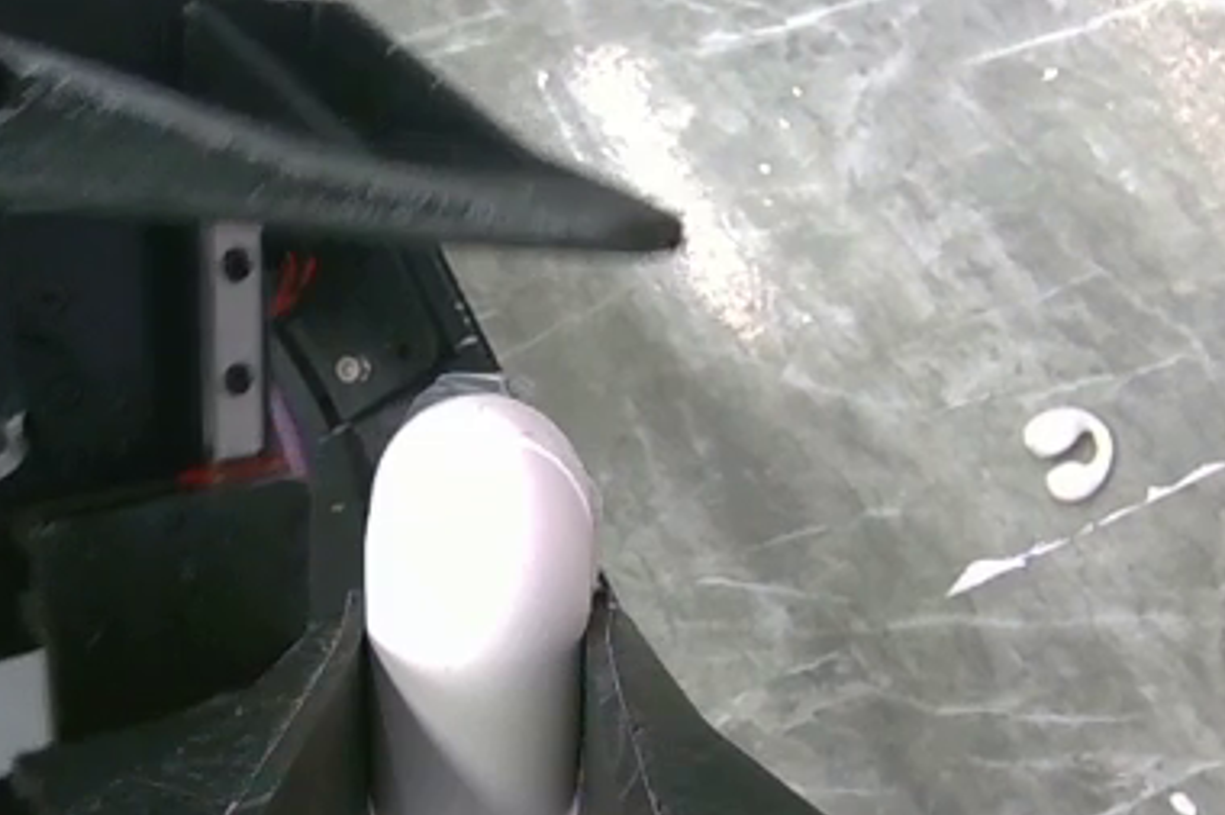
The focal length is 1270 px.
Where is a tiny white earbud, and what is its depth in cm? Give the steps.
Location: (1058, 433)
Edge pixels: (1052, 410), (1095, 490)
Size in the image = √((1095 − 1052)² + (490 − 410)²) = 91 px
Physical size ≈ 2.7 cm
Depth = focal length × physical size ÷ size in the image = 1270 × 2.7 ÷ 91 = 37.7 cm
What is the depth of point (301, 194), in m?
0.147
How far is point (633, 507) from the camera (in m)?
0.447
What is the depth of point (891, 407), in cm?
40.4
